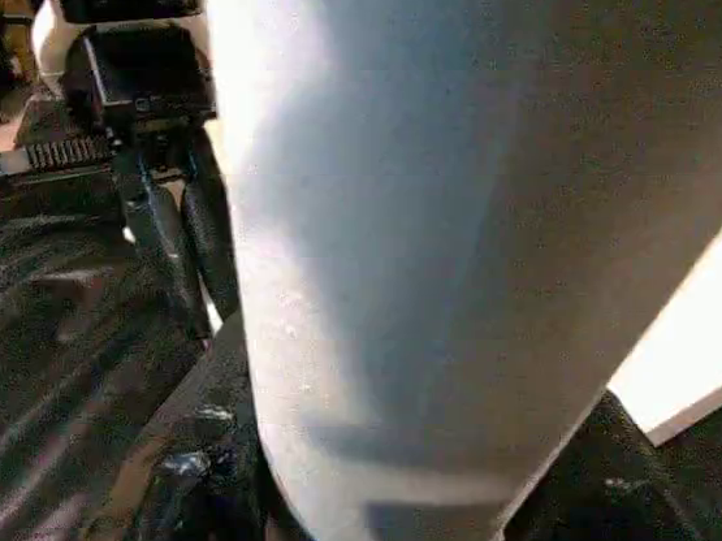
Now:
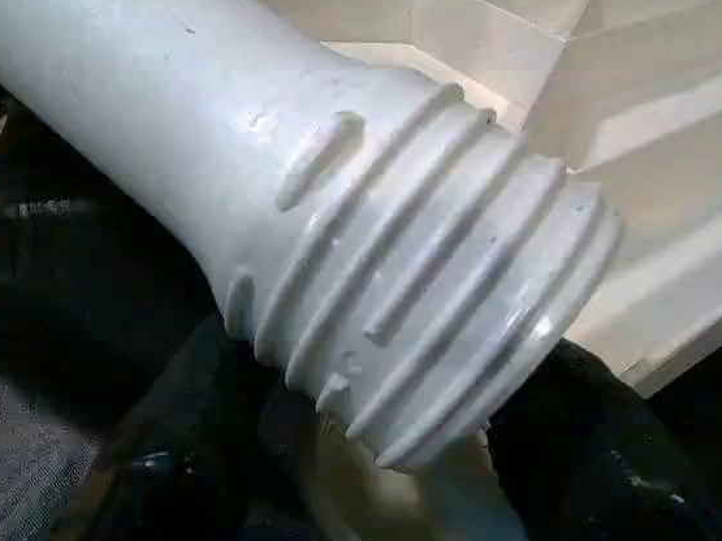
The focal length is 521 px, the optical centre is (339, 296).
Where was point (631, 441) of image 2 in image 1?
on the gripper
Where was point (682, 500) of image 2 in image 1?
on the gripper
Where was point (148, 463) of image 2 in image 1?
on the gripper
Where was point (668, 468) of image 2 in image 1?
on the gripper
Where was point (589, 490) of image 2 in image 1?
on the gripper
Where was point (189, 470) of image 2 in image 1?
on the gripper
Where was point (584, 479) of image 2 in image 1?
on the gripper
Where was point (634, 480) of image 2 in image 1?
on the gripper
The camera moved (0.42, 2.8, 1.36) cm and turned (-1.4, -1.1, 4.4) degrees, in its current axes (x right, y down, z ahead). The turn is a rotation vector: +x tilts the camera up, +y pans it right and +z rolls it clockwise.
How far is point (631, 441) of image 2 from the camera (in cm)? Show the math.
Same point in image 1: it moves with the camera, so can't triangulate
Estimated depth ~ 6.7 cm
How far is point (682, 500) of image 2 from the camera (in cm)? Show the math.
Same point in image 1: it moves with the camera, so can't triangulate
Estimated depth ~ 5.9 cm
